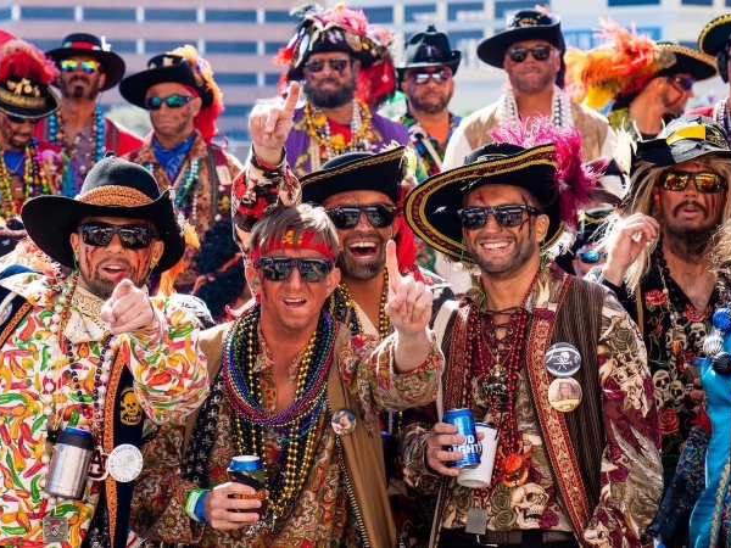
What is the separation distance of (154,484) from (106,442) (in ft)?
1.04

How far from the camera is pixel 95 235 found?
17.8 ft

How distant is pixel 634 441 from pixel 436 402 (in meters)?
0.83

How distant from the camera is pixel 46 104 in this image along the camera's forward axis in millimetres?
9952

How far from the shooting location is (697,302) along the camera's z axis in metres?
6.32

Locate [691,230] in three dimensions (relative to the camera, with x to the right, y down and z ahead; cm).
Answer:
(143, -19, 638)

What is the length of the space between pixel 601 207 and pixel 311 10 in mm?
2617

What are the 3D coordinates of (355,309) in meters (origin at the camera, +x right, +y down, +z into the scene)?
(-0.04, 0.15, 6.21)

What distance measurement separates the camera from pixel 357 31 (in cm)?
956

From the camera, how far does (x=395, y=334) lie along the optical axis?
5284 mm

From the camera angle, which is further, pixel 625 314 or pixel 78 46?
pixel 78 46

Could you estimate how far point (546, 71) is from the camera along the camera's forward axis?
9375 mm

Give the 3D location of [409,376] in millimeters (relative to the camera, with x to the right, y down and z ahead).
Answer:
(159, 369, 5199)

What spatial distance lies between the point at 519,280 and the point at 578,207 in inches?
16.6

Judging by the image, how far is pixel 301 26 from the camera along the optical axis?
9572 millimetres

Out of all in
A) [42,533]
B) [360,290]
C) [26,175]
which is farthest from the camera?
[26,175]

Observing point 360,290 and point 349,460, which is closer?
point 349,460

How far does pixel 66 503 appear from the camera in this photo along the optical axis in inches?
206

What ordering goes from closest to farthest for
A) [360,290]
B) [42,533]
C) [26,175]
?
[42,533] < [360,290] < [26,175]

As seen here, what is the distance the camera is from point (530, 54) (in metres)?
9.42

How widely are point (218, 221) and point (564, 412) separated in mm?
4419

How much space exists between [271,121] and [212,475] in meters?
1.44

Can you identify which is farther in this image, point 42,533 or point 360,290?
point 360,290
